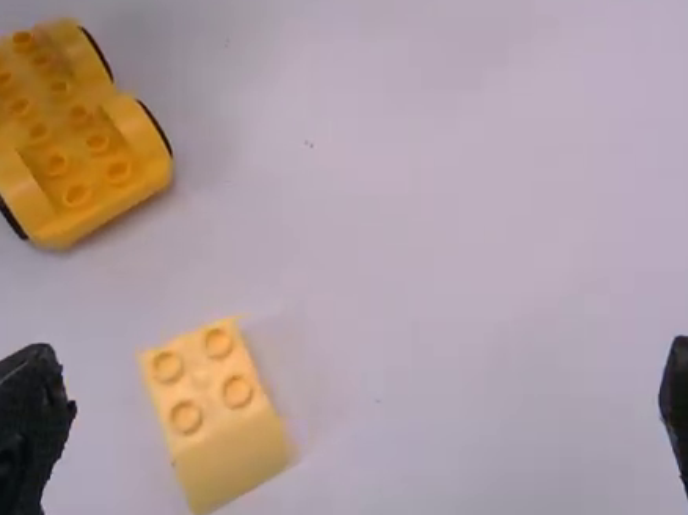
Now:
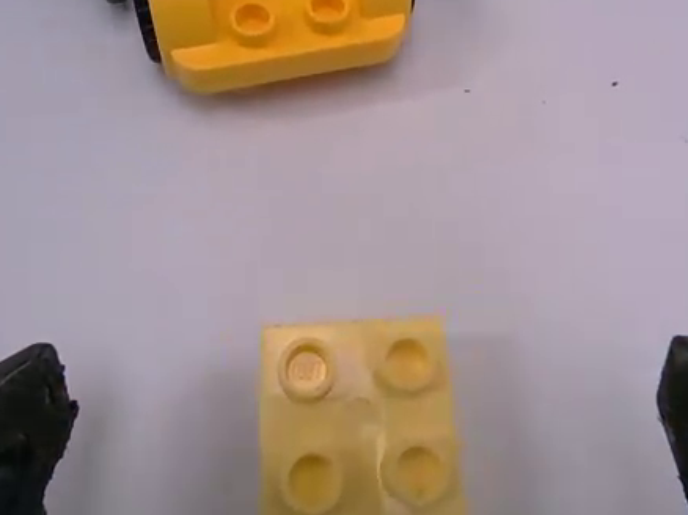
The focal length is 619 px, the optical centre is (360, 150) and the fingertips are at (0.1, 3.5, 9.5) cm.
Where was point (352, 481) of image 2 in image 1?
[204, 407]
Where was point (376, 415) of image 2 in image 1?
[208, 371]
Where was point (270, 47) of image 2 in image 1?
[94, 205]
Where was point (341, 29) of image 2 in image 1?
[130, 180]
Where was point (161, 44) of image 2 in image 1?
[25, 229]
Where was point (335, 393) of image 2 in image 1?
[184, 370]
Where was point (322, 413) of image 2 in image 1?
[180, 382]
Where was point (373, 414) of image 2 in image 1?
[207, 372]
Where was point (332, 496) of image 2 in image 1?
[195, 417]
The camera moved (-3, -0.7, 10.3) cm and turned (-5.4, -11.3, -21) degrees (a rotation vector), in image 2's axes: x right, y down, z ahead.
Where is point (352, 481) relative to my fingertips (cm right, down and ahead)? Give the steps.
Same point in image 1: (204, 407)
Lens distortion: small
With the camera's turn undone = (204, 407) rotated by (5.4, 11.3, 21) degrees = (264, 287)
Shift in y = 287 - 481 = -194 px
Pixels from centre = 287 - 150 = 137 px
Depth = (focal length * move down - pixels from centre * move ahead) / shift = (619 * (-0.7) - 137 * 10.3) / (-194) = (-433.3 - 1411.1) / (-194) = -1844.4 / (-194) = 9.5 cm
Right of the camera = (x - centre x) * depth / focal length = (352 - 360) * 9.5 / 619 = -0.1 cm
Down from the camera = (y - centre y) * depth / focal length = (481 - 150) * 9.5 / 619 = 5.1 cm
Offset = (right, down, depth) - fingertips = (-0.1, 5.1, 9.5) - (0.1, 3.5, 9.5) = (-0.2, 1.6, 0.0) cm
Between the fingers? maybe
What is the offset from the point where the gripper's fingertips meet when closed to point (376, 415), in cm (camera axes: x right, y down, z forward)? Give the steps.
Same point in image 1: (208, 371)
Lens distortion: small
With the camera's turn undone = (208, 371) rotated by (5.4, 11.3, 21) degrees = (279, 258)
Shift in y = 258 - 415 = -157 px
Pixels from centre = 258 - 150 = 108 px
Depth = (focal length * move down - pixels from centre * move ahead) / shift = (619 * (-0.7) - 108 * 10.3) / (-157) = (-433.3 - 1112.4) / (-157) = -1545.7 / (-157) = 9.8 cm
Right of the camera = (x - centre x) * depth / focal length = (376 - 360) * 9.8 / 619 = 0.3 cm
Down from the camera = (y - centre y) * depth / focal length = (415 - 150) * 9.8 / 619 = 4.2 cm
Offset = (right, down, depth) - fingertips = (0.3, 4.2, 9.8) - (0.1, 3.5, 9.5) = (0.2, 0.7, 0.3) cm
Between the fingers? yes
